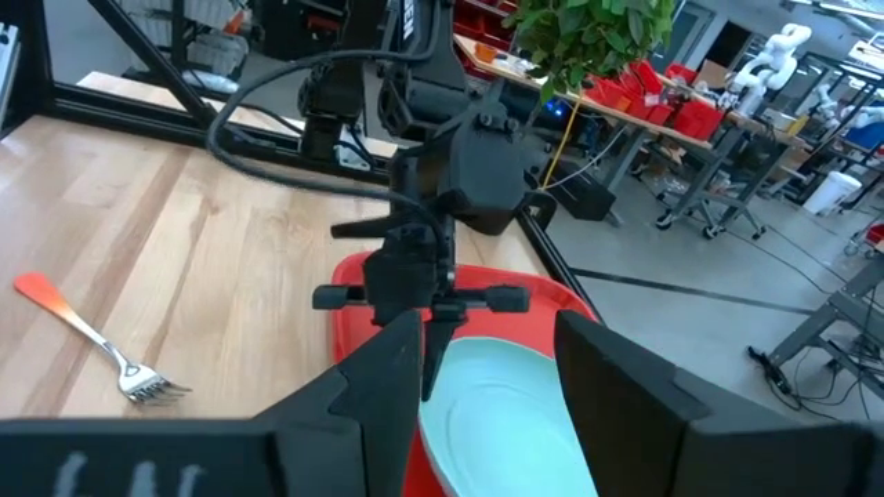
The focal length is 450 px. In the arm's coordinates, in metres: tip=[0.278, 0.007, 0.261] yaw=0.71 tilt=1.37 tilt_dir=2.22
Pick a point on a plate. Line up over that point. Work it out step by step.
Plate: pixel (491, 416)
Spot straight below the gripper: below the image
Gap right in the image ≈ 0.121 m
Gap up in the image ≈ 0.189 m
Image right, in the arm's axes = (cos(yaw), sin(yaw)) = (cos(0.71), sin(0.71)) = (0.758, 0.652)
Image up, in the arm's axes = (-sin(yaw), cos(yaw)) = (-0.652, 0.758)
Move = gap right * image right + gap up * image up = 0.121 * (0.758, 0.652) + 0.189 * (-0.652, 0.758) = (-0.032, 0.222) m
New position = tip + move = (0.278, 0.007) + (-0.032, 0.222) = (0.246, 0.229) m
Distance to move = sqrt((-0.032)^2 + 0.222^2) = 0.224 m
Already lined up (within 0.02 m)? 0.224 >= 0.02, so no
